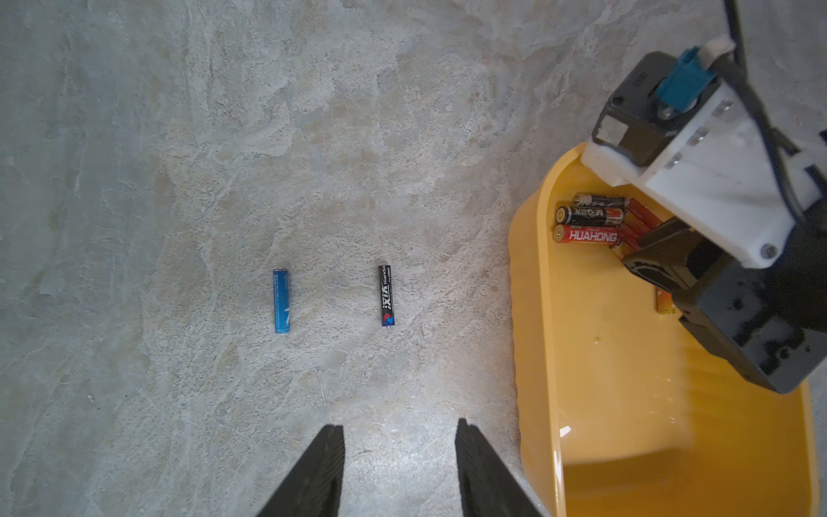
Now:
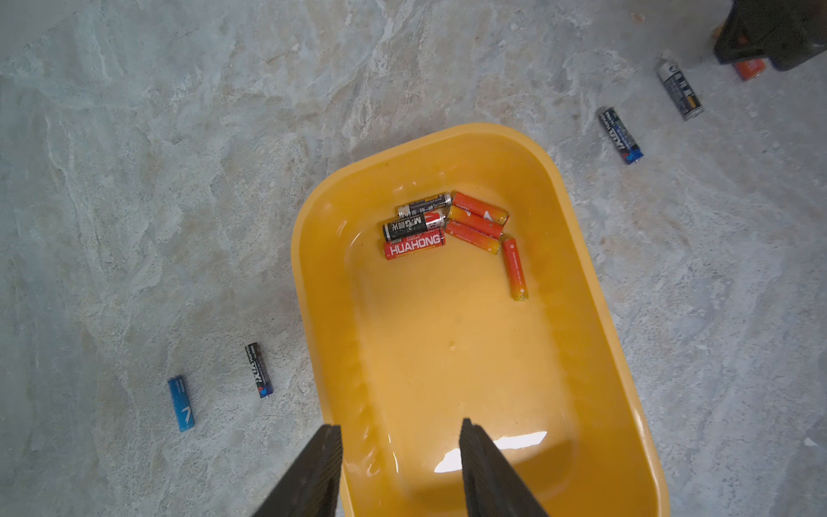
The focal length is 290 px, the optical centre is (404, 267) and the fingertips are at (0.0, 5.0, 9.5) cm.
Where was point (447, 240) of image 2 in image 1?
[620, 242]
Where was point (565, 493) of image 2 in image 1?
[669, 491]
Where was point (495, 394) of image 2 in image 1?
[623, 392]
